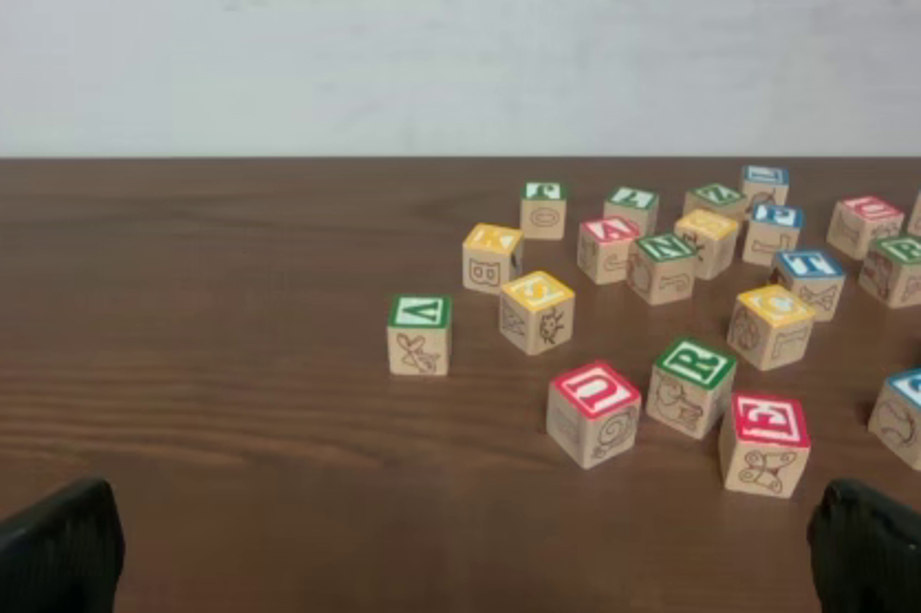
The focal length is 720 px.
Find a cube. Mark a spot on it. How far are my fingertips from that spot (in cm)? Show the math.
Where the fingertips would meet: at (452, 521), depth ≈ 9.5 cm
Cube: at (593, 398), depth ≈ 31.2 cm
Ahead = object depth − fingertip depth = 31.2 − 9.5 = 21.7 cm
Right of the fingertips ≈ 5.9 cm
Down from the fingertips ≈ 2.3 cm
Total distance = √(ahead² + right² + down²) = √(21.7² + 5.9² + 2.3²) = 22.6 cm
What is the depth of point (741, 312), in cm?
37.5
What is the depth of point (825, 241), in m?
0.484
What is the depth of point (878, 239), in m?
0.426
